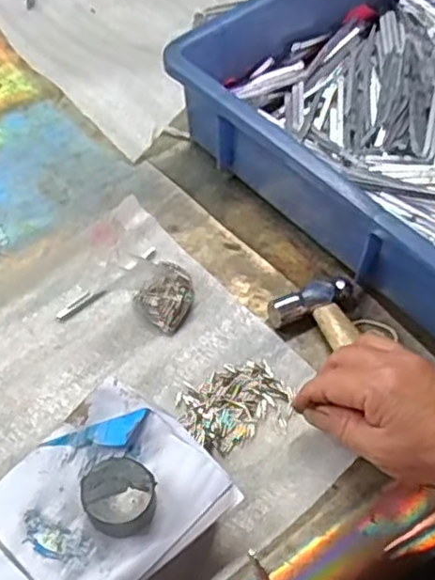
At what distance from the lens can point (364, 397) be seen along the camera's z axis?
1.181 ft

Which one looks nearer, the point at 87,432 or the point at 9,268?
the point at 87,432

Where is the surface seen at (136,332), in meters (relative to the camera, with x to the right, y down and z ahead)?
(-0.057, 0.031, 0.468)

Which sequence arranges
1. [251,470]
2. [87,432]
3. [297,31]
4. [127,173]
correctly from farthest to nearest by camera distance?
[297,31], [127,173], [251,470], [87,432]

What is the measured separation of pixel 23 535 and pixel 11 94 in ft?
1.349

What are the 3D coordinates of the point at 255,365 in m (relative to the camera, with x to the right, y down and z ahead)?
(0.025, 0.053, 0.455)

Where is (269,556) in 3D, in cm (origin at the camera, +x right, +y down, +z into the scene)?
(3.1, 15.7, 37.3)

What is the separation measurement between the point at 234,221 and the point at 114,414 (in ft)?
0.692

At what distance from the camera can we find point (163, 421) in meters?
0.378

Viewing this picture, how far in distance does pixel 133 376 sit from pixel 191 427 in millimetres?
52

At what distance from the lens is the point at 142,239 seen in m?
0.517

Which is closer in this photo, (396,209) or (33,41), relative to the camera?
(396,209)

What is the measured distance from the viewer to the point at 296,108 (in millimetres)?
580

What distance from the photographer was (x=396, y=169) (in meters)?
0.516

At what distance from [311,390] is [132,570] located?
148 millimetres

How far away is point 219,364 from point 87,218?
0.165 meters

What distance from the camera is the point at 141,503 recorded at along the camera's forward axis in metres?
0.331

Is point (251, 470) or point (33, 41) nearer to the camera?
point (251, 470)

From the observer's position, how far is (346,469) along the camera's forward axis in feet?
1.341

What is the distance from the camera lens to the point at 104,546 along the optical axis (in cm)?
33.4

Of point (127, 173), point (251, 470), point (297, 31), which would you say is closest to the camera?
point (251, 470)

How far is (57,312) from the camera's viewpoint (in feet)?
1.546
